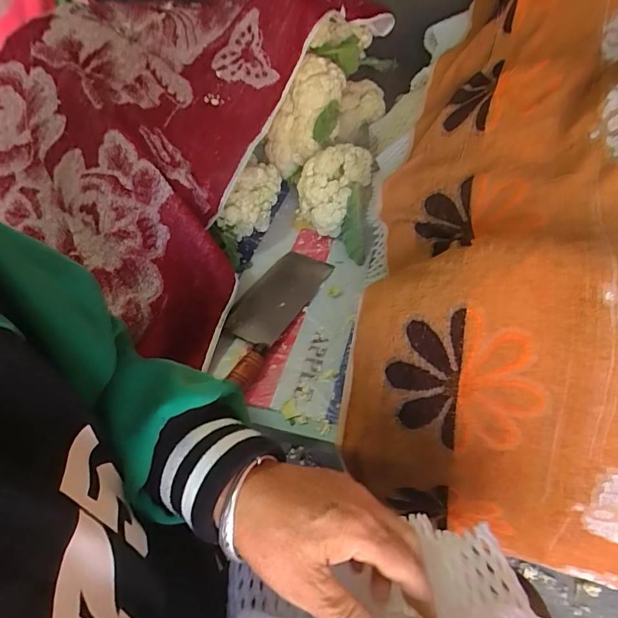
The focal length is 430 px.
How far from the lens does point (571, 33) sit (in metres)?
0.563

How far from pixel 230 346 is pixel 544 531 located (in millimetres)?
426

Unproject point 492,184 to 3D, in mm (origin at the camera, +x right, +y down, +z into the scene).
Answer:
(211, -144, 495)

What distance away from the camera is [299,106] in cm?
66.3

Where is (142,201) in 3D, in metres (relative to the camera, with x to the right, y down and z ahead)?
(-0.188, -0.121, 0.486)

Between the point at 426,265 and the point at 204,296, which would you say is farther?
the point at 204,296

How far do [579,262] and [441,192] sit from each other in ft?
0.594

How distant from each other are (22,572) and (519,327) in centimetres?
37.9

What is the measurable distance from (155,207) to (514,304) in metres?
0.390

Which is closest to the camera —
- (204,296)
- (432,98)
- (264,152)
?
(204,296)

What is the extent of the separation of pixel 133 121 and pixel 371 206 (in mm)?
345

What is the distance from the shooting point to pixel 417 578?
245mm

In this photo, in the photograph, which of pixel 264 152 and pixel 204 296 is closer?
pixel 204 296

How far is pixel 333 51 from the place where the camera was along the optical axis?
2.259ft

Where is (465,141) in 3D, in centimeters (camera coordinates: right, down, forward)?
(19.5, -20.9, 53.6)

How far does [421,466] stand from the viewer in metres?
0.450

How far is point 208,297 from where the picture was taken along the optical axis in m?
0.517

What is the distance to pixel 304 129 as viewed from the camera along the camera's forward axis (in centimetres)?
65.9

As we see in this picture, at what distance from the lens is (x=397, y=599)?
28.3 cm

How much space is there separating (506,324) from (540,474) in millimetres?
161

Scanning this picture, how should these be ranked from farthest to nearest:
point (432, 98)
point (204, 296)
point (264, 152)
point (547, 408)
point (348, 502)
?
point (264, 152)
point (432, 98)
point (204, 296)
point (547, 408)
point (348, 502)

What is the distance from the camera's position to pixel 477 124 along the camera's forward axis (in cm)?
53.5

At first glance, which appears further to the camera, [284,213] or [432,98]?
[284,213]
